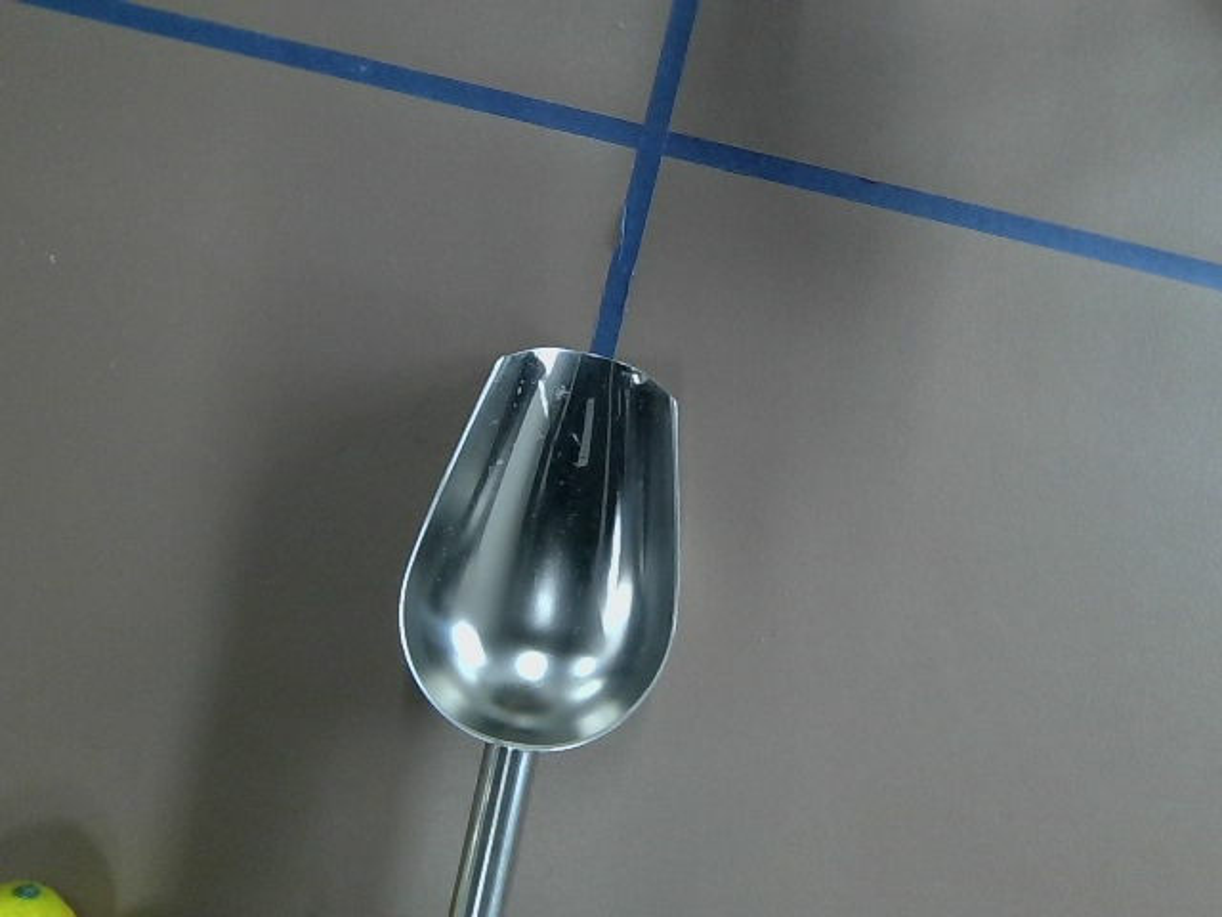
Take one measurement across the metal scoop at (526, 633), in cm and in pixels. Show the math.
True span ≈ 9.7 cm
Endpoints: (401, 633), (671, 633)
Span in pixels = 671 - 401 = 270 px
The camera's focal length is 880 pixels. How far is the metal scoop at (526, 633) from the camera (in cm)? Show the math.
Distance from the camera = focal length · true span / span in pixels = 880 · 9.7 / 270 = 31.6 cm
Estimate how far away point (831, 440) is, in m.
0.355
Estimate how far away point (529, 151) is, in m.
0.352
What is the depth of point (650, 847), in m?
0.352
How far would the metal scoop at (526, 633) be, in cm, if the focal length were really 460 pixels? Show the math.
Distance from the camera = focal length · true span / span in pixels = 460 · 9.7 / 270 = 16.5 cm
